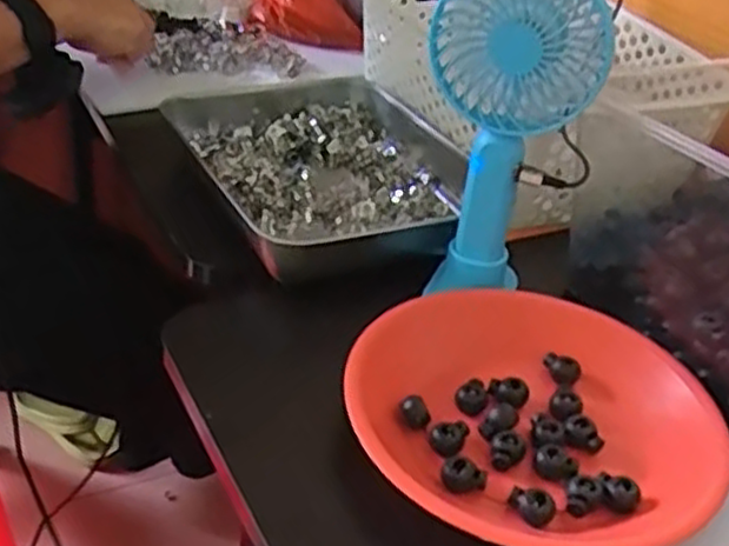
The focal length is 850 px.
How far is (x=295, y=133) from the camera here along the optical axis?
2.375 feet

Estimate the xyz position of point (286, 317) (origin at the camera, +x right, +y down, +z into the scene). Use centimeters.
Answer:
(-5.2, 2.9, 56.4)

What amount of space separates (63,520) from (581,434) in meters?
1.024

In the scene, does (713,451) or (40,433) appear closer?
(713,451)

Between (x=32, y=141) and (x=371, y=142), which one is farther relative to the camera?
(x=32, y=141)

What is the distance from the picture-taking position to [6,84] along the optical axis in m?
0.654

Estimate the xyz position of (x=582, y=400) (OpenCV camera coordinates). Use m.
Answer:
(0.122, 0.071, 0.480)

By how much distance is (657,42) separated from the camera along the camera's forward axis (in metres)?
0.565

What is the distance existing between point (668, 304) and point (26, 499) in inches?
43.36

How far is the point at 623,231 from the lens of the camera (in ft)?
1.823

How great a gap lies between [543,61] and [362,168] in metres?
0.242

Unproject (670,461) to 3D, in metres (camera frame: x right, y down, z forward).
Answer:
(0.156, 0.097, 0.440)

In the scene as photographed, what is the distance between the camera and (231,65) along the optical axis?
0.833m

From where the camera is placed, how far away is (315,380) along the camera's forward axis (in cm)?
59.1

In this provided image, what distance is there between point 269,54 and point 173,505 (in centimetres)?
73.8

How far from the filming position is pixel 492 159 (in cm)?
51.1

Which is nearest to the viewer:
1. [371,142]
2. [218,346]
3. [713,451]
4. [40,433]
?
[713,451]

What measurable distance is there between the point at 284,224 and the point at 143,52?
304 mm

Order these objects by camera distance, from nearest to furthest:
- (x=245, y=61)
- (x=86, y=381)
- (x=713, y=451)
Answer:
(x=713, y=451) < (x=245, y=61) < (x=86, y=381)

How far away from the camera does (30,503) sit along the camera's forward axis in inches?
50.91

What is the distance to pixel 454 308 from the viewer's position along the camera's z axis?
51.4 centimetres

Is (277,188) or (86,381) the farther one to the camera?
(86,381)

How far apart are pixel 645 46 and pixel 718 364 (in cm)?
22.0
